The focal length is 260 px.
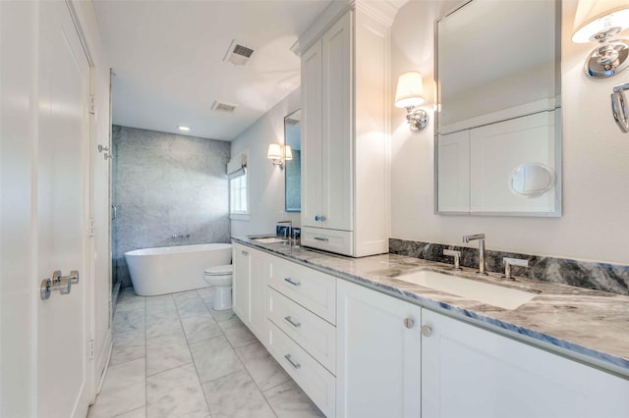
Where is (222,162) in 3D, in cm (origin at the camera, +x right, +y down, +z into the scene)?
(-173, -88, 496)

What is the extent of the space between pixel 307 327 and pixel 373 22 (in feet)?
6.49

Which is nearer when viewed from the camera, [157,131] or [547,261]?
[547,261]

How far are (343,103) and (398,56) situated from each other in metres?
0.50

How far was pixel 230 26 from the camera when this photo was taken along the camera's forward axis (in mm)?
1916

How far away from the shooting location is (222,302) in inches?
123

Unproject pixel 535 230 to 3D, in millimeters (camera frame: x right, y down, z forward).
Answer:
(985, 94, 1174)

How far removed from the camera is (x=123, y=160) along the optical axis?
4141 millimetres

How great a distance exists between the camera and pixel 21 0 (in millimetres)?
755

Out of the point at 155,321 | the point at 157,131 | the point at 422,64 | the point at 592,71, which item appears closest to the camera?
the point at 592,71

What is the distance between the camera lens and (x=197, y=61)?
2.36 meters

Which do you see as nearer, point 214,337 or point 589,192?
point 589,192

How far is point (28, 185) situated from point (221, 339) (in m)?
2.00

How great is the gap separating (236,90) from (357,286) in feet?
8.61

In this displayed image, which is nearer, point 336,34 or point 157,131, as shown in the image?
point 336,34

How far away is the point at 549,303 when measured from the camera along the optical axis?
85 centimetres

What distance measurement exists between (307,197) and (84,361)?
1.67 metres

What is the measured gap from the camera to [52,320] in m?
1.01

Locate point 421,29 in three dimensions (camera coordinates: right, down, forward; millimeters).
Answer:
(657, -1105, 1620)

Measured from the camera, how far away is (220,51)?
2.21 meters

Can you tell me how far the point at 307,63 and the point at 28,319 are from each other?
2.13m

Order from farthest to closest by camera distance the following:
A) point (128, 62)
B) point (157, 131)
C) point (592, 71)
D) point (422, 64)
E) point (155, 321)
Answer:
1. point (157, 131)
2. point (155, 321)
3. point (128, 62)
4. point (422, 64)
5. point (592, 71)

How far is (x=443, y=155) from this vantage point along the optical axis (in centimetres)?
150
